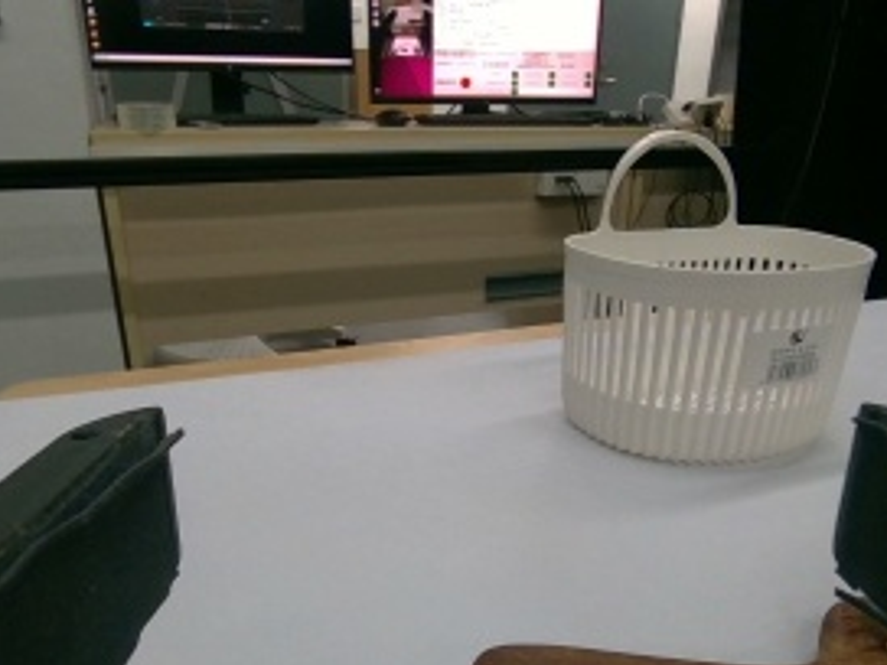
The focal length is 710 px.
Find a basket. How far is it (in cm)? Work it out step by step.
Position in the image: (709, 311)
Endpoints: (565, 266), (844, 346)
Size in pixels = sqrt((844 - 565)**2 + (346 - 266)**2) = 290 px
Real size ~ 14.2 cm
Distance from the camera = focal length * real size / size in pixels = 710 * 14.2 / 290 = 34.8 cm
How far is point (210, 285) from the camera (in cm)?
145.2
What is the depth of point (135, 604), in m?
0.079
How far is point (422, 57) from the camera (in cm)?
174.8
